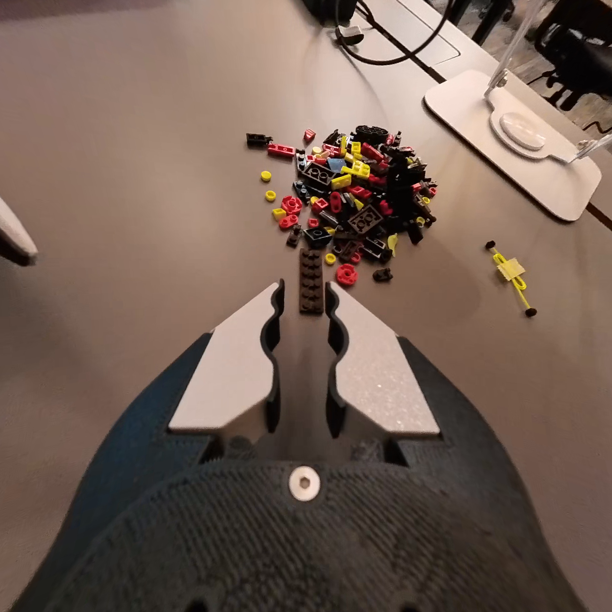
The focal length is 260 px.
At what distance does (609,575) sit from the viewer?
153 mm

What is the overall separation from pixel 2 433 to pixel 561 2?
2.603 meters

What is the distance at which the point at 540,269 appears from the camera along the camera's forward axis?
0.244m

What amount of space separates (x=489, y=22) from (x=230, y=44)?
6.110ft

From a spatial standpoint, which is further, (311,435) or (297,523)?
(311,435)

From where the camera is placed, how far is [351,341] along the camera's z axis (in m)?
0.091

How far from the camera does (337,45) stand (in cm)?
30.8

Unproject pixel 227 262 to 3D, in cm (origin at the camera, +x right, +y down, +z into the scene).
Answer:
(-5.3, -2.9, 17.1)

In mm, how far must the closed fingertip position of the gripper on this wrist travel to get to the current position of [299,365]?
51

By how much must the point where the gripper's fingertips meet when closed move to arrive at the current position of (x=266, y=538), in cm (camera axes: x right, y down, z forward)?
(-0.7, 5.3, -11.0)

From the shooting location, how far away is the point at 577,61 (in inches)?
55.33

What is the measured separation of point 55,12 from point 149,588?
391 mm

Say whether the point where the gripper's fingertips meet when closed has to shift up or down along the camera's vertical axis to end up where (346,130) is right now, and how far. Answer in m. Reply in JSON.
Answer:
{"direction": "up", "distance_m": 0.159}

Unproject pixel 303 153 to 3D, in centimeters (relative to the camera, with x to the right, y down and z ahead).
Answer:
(-0.2, -13.1, 22.1)

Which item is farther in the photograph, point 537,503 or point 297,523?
point 537,503

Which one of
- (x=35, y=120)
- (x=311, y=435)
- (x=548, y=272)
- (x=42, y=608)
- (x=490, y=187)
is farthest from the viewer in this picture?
(x=490, y=187)

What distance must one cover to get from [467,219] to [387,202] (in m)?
0.096

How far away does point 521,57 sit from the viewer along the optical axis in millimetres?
2355

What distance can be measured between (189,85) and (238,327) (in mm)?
249

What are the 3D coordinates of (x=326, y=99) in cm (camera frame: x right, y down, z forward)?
(2.1, -21.3, 26.4)

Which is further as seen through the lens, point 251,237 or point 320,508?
point 251,237

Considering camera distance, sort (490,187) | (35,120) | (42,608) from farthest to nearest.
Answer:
(490,187), (35,120), (42,608)

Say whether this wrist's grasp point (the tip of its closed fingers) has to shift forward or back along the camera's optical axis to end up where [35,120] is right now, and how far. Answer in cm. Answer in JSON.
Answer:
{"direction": "forward", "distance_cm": 2.3}

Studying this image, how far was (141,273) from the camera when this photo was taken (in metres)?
0.155

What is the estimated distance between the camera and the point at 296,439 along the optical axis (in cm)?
14.1

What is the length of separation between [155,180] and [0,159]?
87mm

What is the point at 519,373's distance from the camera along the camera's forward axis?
0.634 feet
